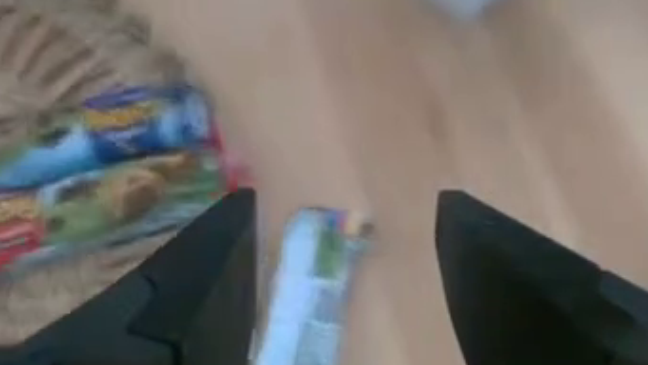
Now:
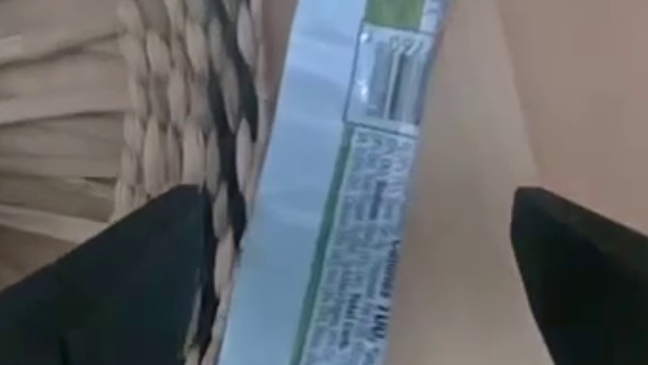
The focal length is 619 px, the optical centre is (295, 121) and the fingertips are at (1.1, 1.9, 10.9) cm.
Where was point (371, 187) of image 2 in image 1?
[315, 356]
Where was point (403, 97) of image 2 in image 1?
[331, 312]
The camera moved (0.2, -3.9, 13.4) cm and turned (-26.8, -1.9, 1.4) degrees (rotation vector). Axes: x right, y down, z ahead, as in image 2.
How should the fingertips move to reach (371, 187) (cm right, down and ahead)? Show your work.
Same point in image 1: (315, 356)
Lens distortion: small
With the camera's turn undone = (315, 356) rotated by (26.8, 1.9, -1.4) degrees = (336, 55)
Shift in y = 55 - 187 = -132 px
Pixels from centre = 55 - 121 = -66 px
Depth = (focal length · move down - pixels from centre · move ahead) / shift = (619 · (-3.9) - (-66) · 13.4) / (-132) = (-2414.1 - (-884.4)) / (-132) = -1529.7 / (-132) = 11.6 cm
Right of the camera = (x - centre x) · depth / focal length = (371 - 295) · 11.6 / 619 = 1.4 cm
Down from the camera = (y - centre y) · depth / focal length = (187 - 121) · 11.6 / 619 = 1.2 cm
Offset = (right, down, depth) - fingertips = (1.4, 1.2, 11.6) - (1.1, 1.9, 10.9) = (0.3, -0.7, 0.7) cm
If I closed now, would that point be between the fingertips? maybe
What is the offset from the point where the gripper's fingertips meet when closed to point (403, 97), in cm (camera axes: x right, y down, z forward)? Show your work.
Same point in image 1: (331, 312)
Lens distortion: small
With the camera's turn undone = (331, 312) rotated by (26.8, 1.9, -1.4) degrees = (352, 15)
Shift in y = 15 - 97 = -82 px
Pixels from centre = 15 - 121 = -106 px
Depth = (focal length · move down - pixels from centre · move ahead) / shift = (619 · (-3.9) - (-106) · 13.4) / (-82) = (-2414.1 - (-1420.4)) / (-82) = -993.7 / (-82) = 12.1 cm
Right of the camera = (x - centre x) · depth / focal length = (403 - 295) · 12.1 / 619 = 2.1 cm
Down from the camera = (y - centre y) · depth / focal length = (97 - 121) · 12.1 / 619 = -0.5 cm
Offset = (right, down, depth) - fingertips = (2.1, -0.5, 12.1) - (1.1, 1.9, 10.9) = (1.0, -2.4, 1.2) cm
If I closed now, would that point be between the fingertips? no
